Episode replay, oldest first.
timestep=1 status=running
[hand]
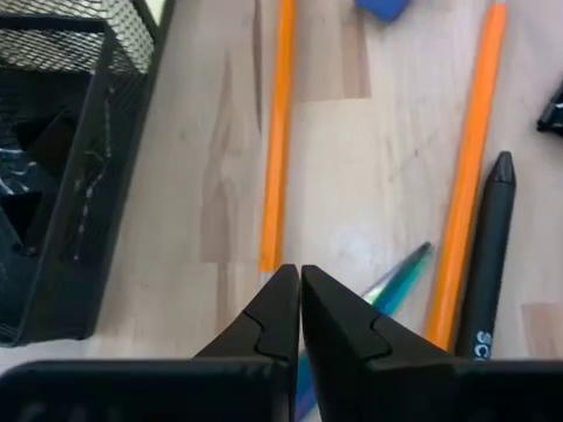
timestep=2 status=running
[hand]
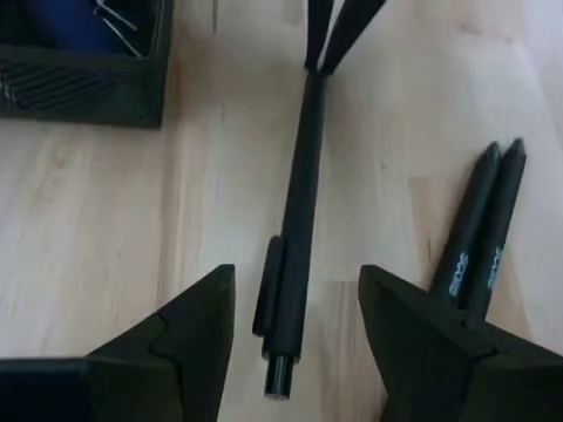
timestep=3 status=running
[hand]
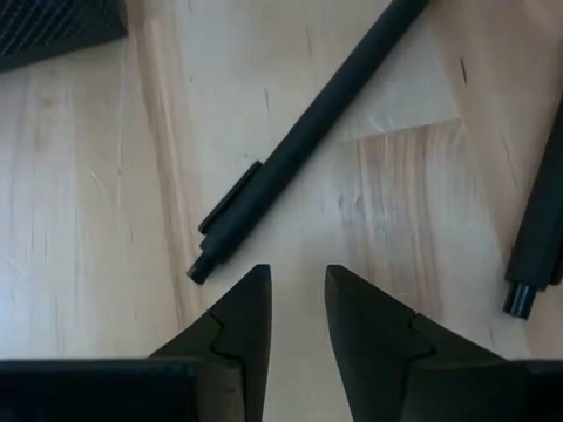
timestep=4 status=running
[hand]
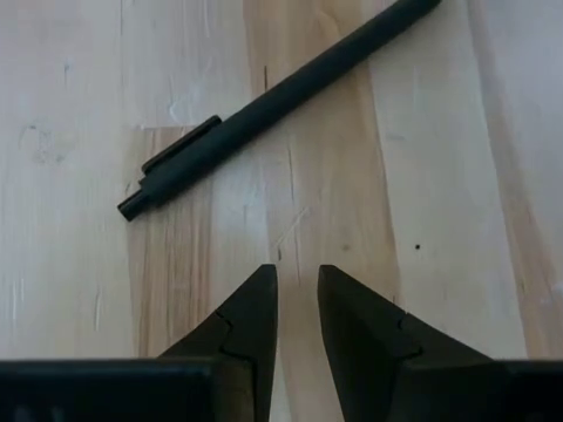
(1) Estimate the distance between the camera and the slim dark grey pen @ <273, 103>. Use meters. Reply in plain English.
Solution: About 0.125 m.
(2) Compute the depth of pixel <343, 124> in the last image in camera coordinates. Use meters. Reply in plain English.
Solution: Roughly 0.134 m.
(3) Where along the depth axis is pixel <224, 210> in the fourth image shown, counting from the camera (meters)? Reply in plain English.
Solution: Around 0.122 m.
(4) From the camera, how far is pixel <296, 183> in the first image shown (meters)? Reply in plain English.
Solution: About 0.146 m.
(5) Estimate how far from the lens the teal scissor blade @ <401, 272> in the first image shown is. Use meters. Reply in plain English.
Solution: It's roughly 0.135 m from the lens.
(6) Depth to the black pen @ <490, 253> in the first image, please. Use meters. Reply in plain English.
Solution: It's 0.129 m away.
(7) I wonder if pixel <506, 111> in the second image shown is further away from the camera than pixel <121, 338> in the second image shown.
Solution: yes
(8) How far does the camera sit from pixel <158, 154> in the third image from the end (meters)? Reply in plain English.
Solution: Looks like 0.149 m.
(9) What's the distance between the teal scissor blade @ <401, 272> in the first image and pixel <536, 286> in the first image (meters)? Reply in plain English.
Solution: Roughly 0.045 m.
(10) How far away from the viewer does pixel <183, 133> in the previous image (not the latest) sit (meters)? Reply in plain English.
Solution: It's roughly 0.131 m from the lens.
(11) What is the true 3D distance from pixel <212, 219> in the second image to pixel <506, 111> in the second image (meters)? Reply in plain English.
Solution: Straight line: 0.159 m.
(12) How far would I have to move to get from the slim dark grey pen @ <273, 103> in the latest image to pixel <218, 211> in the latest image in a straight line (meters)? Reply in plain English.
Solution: Best guess: 0.040 m.
